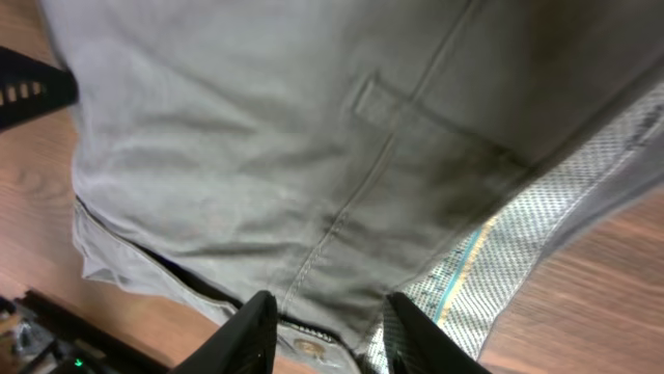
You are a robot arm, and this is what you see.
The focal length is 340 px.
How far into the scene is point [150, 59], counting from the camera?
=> about 19.5 cm
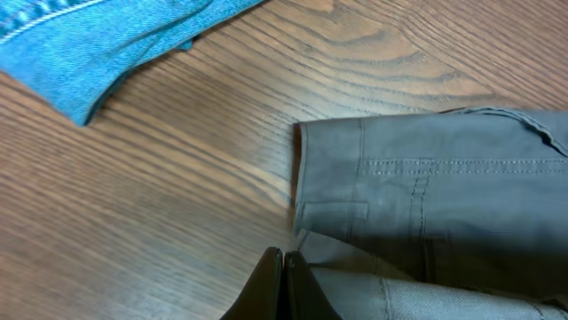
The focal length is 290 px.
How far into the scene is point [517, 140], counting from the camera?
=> about 20.7 cm
